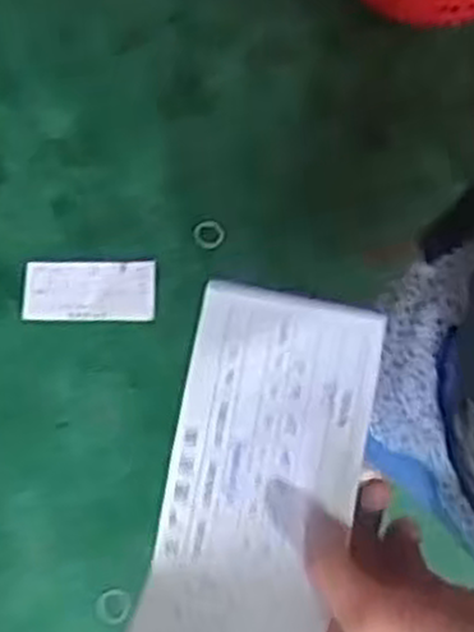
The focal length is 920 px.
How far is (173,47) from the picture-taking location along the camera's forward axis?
5.044 ft

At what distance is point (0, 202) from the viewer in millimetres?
1511

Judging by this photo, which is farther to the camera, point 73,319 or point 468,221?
point 73,319

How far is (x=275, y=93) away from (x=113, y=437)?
2.026ft

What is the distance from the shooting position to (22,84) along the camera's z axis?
1562 mm

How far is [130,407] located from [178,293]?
193mm

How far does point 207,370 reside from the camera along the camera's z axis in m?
0.468

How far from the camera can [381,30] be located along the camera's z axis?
1.557 metres

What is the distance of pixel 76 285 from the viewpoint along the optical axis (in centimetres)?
148.2

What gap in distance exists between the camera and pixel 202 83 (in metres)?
1.526

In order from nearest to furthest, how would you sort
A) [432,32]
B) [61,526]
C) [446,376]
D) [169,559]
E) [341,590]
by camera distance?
[341,590] < [169,559] < [446,376] < [61,526] < [432,32]

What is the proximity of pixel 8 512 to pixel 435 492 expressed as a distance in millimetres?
783

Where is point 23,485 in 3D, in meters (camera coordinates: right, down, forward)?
(-0.325, 0.255, 1.439)

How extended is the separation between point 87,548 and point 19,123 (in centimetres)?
70.2

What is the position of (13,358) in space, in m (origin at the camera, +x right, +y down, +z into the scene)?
(-0.353, 0.064, 1.465)

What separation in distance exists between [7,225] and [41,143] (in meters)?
0.159

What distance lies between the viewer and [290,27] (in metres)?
1.540

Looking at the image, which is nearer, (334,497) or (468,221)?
(334,497)

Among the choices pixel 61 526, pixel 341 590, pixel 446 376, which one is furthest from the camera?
pixel 61 526

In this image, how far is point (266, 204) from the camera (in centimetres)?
149.0

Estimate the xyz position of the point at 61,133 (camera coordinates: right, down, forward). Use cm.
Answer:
(-29.9, -31.2, 154.5)

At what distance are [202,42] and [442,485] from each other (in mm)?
945
